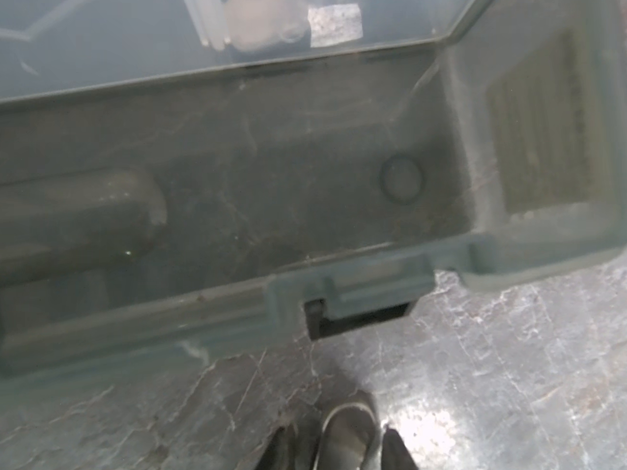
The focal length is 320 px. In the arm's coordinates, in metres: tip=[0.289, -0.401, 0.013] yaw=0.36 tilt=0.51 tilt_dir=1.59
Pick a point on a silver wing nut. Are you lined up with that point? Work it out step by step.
Silver wing nut: pixel (343, 454)
Spot straight below the gripper: (331, 441)
Offset right in the picture: about 0.002 m
Offset up in the picture: about -0.001 m
Picture right, in the arm's axes = (cos(yaw), sin(yaw)) = (cos(0.36), sin(0.36)) = (0.936, 0.352)
Picture up, in the arm's axes = (-sin(yaw), cos(yaw)) = (-0.352, 0.936)
Move = offset right * picture right + offset up * picture up = 0.002 * (0.936, 0.352) + (-0.001) * (-0.352, 0.936) = (0.002, 0.000) m
Target = tip + move = (0.289, -0.401) + (0.002, 0.000) = (0.291, -0.401) m
Length of the move = sqrt(0.002^2 + 0.000^2) = 0.002 m
Lined up (within 0.02 m)? 0.002 < 0.02, so yes
